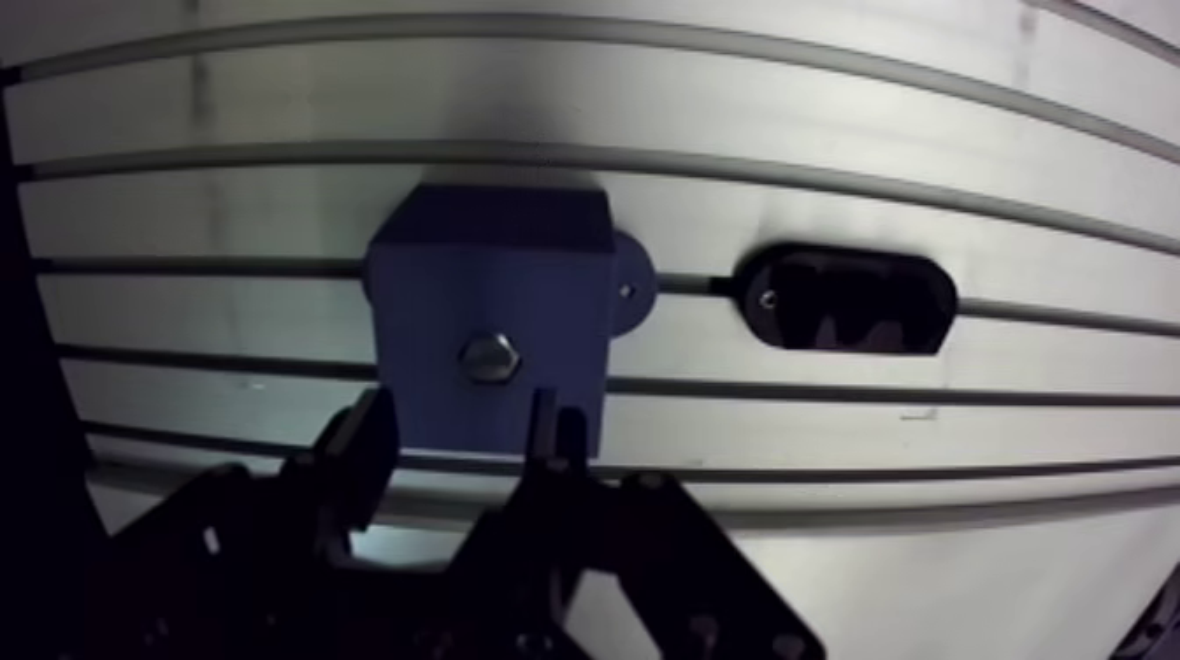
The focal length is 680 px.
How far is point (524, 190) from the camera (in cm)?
25.0
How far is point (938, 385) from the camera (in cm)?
30.1
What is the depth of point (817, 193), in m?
0.256
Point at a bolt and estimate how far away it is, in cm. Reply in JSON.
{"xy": [489, 358], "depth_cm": 20.9}
